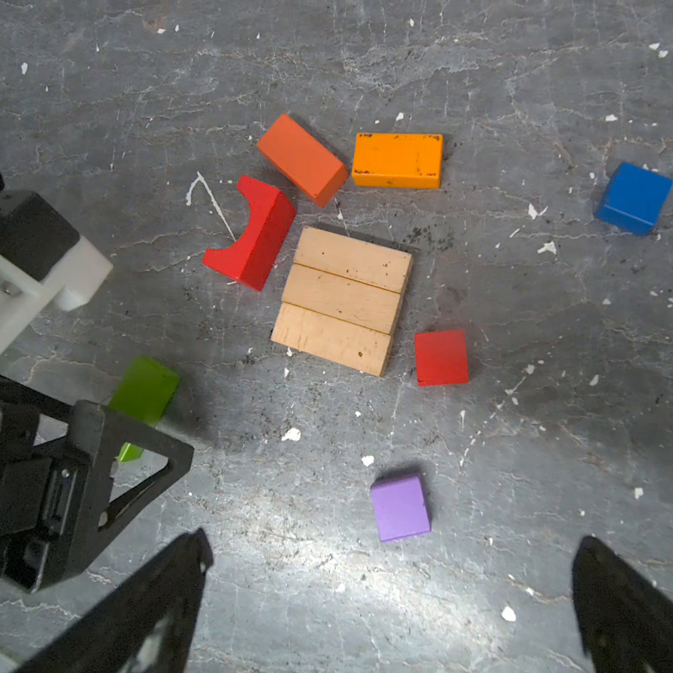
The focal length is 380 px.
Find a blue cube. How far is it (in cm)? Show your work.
Pixel: (638, 190)
Edges: (607, 187), (660, 209)
Span in pixels = √((660 - 607)² + (209 - 187)²) = 57 px
True span ≈ 3.2 cm
Depth = focal length × true span / span in pixels = 380 × 3.2 / 57 = 21.3 cm
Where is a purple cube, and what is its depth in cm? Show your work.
Pixel: (402, 520)
Edges: (375, 513), (425, 502)
Span in pixels = √((425 - 375)² + (513 - 502)²) = 51 px
True span ≈ 2.9 cm
Depth = focal length × true span / span in pixels = 380 × 2.9 / 51 = 21.6 cm
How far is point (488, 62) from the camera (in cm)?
26.0
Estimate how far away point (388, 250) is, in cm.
23.8
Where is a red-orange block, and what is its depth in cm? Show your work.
Pixel: (309, 164)
Edges: (267, 130), (337, 190)
Span in pixels = √((337 - 267)² + (190 - 130)²) = 92 px
True span ≈ 6.3 cm
Depth = focal length × true span / span in pixels = 380 × 6.3 / 92 = 26.0 cm
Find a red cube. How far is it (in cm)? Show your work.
Pixel: (439, 346)
Edges: (439, 332), (443, 384)
Span in pixels = √((443 - 439)² + (384 - 332)²) = 52 px
True span ≈ 2.9 cm
Depth = focal length × true span / span in pixels = 380 × 2.9 / 52 = 21.2 cm
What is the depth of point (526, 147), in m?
0.248
